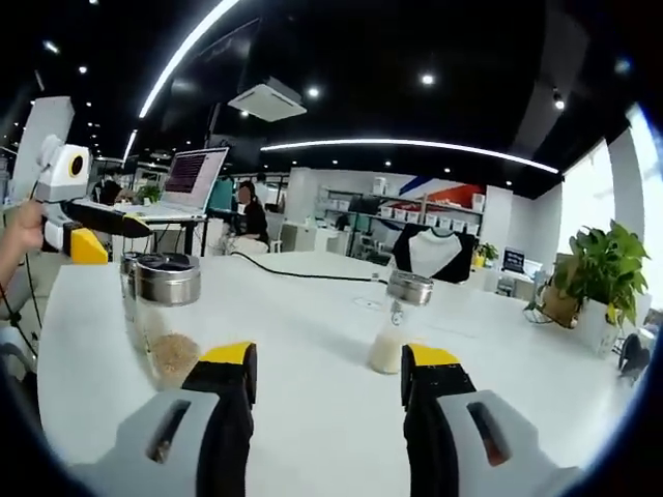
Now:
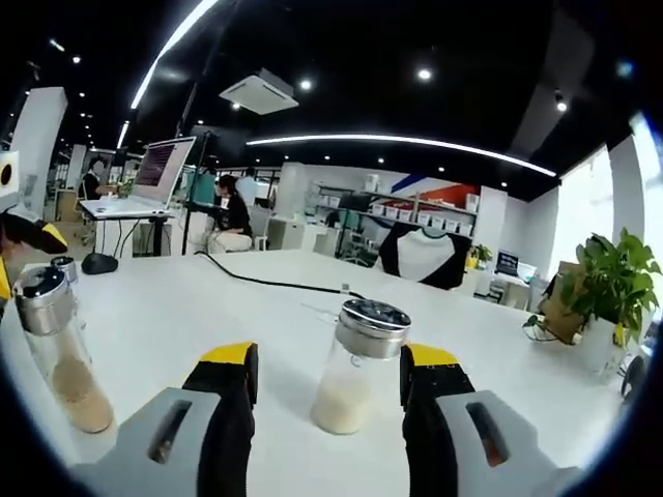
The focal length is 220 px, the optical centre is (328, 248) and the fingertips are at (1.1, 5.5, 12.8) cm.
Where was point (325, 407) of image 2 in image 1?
[380, 351]
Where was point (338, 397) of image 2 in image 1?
[390, 339]
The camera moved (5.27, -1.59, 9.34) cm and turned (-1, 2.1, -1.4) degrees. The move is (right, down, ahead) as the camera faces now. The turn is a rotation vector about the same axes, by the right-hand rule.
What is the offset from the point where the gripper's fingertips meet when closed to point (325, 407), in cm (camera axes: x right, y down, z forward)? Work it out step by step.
In image 1: (380, 351)
Lens distortion: too large to triangulate
Depth ~ 15.2 cm
Right of the camera ~ -0.2 cm
Down from the camera ~ 13.7 cm
Offset = (right, down, depth) - fingertips = (-0.2, 13.7, 15.2) - (1.1, 5.5, 12.8) = (-1.3, 8.2, 2.4) cm
Between the fingers? no
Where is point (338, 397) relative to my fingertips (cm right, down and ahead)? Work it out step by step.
In image 1: (390, 339)
Lens distortion: too large to triangulate
Depth ~ 14.6 cm
Right of the camera ~ 0.8 cm
Down from the camera ~ 11.9 cm
Offset = (right, down, depth) - fingertips = (0.8, 11.9, 14.6) - (1.1, 5.5, 12.8) = (-0.3, 6.4, 1.8) cm
Between the fingers? no
